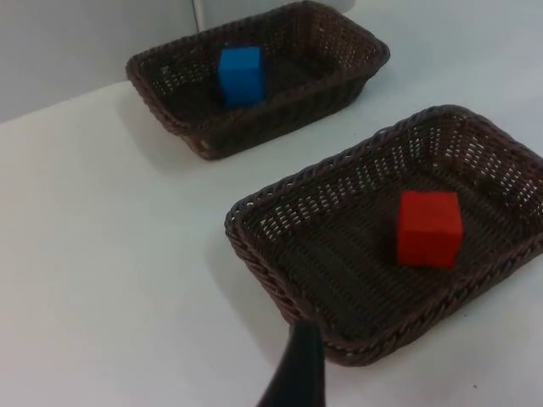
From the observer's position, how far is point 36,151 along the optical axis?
65.1cm

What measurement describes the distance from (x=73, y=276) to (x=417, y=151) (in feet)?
1.227

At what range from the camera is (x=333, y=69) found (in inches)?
27.67

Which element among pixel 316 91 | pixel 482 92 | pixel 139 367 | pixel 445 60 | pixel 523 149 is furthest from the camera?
pixel 445 60

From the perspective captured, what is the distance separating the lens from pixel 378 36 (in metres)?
0.787

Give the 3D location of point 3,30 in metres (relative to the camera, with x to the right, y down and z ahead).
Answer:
(-0.325, -0.220, 0.629)

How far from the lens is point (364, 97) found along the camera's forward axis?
685mm

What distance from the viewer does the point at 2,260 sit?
53.3 cm

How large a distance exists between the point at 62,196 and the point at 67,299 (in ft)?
0.485

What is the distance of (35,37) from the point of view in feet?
2.142

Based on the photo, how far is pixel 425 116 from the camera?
1.781 feet

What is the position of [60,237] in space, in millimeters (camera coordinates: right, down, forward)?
(-224, 26, 549)

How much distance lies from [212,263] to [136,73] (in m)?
0.265

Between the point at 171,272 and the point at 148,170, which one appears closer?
the point at 171,272

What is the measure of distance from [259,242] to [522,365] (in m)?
0.241

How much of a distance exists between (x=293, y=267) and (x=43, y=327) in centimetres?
23.3

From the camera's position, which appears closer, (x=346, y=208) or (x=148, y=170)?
(x=346, y=208)

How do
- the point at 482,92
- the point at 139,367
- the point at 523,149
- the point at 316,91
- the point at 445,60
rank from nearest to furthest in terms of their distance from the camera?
the point at 139,367 → the point at 523,149 → the point at 316,91 → the point at 482,92 → the point at 445,60

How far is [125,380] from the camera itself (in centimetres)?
43.5

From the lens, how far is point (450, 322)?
0.452 m

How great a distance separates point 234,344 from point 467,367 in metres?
0.193

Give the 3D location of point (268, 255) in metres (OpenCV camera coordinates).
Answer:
(-0.006, 0.040, 0.487)

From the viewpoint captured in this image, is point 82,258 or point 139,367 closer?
point 139,367
